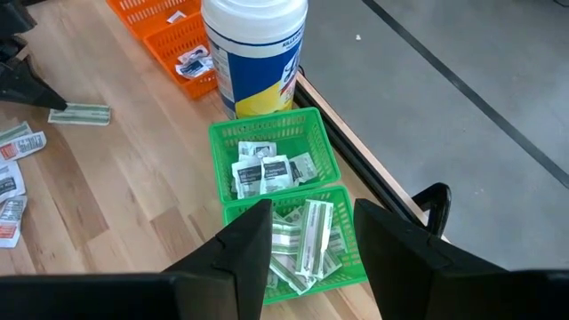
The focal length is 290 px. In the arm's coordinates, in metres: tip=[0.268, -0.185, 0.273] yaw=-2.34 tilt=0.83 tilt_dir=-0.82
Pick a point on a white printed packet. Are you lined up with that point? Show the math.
White printed packet: at (277, 181)
Going straight down, the gripper lands at: (287, 271)
Offset right in the picture ~ -0.013 m
Offset up in the picture ~ 0.117 m
Picture right, in the arm's axes = (cos(yaw), sin(yaw)) = (cos(-2.34), sin(-2.34)) = (-0.696, -0.718)
Picture up, in the arm's axes = (-sin(yaw), cos(yaw)) = (0.718, -0.696)
Move = offset right * picture right + offset up * picture up = -0.013 * (-0.696, -0.718) + 0.117 * (0.718, -0.696) = (0.093, -0.072) m
New position = tip + move = (0.268, -0.185) + (0.093, -0.072) = (0.361, -0.257) m
Distance to move = sqrt(0.093**2 + (-0.072)**2) = 0.118 m
Lined up (within 0.02 m)? 0.118 >= 0.02, so no
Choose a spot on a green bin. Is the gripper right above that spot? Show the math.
Green bin: at (348, 276)
Going straight down, the gripper lands at: (287, 271)
Offset right in the picture ~ 0.069 m
Offset up in the picture ~ -0.004 m
Picture right, in the arm's axes = (cos(yaw), sin(yaw)) = (cos(-2.34), sin(-2.34)) = (-0.696, -0.718)
Picture up, in the arm's axes = (-sin(yaw), cos(yaw)) = (0.718, -0.696)
Move = offset right * picture right + offset up * picture up = 0.069 * (-0.696, -0.718) + (-0.004) * (0.718, -0.696) = (-0.051, -0.047) m
New position = tip + move = (0.268, -0.185) + (-0.051, -0.047) = (0.217, -0.232) m
Distance to move = sqrt((-0.051)**2 + (-0.047)**2) = 0.069 m
Lined up (within 0.02 m)? 0.069 >= 0.02, so no
